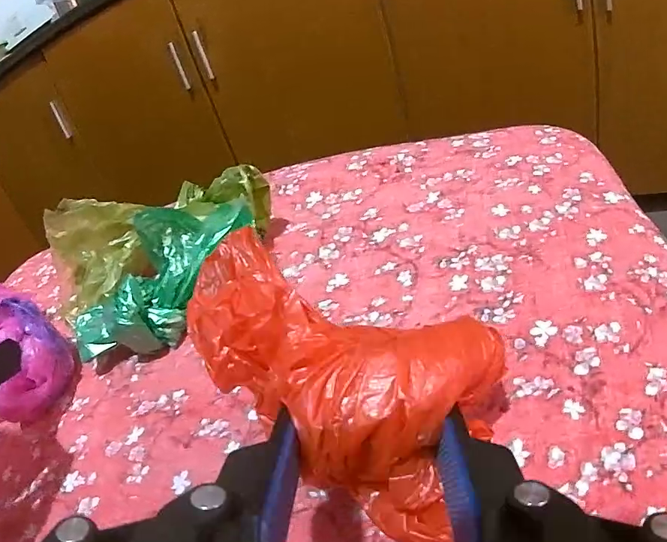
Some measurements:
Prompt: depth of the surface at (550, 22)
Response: 0.676 m

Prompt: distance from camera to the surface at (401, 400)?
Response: 0.104 m

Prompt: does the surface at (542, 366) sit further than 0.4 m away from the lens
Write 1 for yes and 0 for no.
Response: 0

